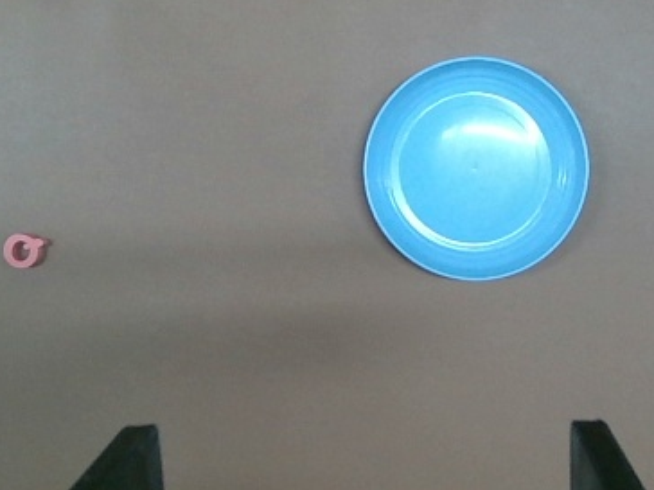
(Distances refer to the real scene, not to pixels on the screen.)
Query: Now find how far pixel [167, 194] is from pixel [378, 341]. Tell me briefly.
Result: Somewhere around 238 millimetres.
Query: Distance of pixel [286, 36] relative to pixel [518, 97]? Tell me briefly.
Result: 218 millimetres or so.
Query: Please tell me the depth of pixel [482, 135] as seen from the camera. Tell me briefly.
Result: It's 610 millimetres away.
